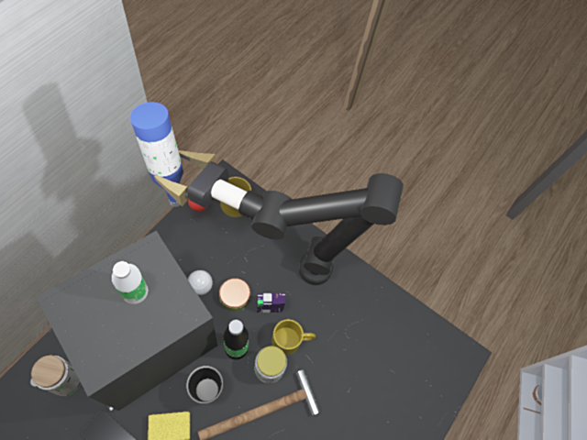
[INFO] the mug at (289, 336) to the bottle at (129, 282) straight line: 0.52 meters
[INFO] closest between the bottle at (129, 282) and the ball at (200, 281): The bottle
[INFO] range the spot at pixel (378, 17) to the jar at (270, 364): 1.51 meters
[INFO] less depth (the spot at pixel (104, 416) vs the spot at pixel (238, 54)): The spot at pixel (104, 416)
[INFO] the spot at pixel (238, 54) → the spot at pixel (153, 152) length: 1.80 meters
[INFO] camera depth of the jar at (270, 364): 1.24 meters
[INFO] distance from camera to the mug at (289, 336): 1.37 meters
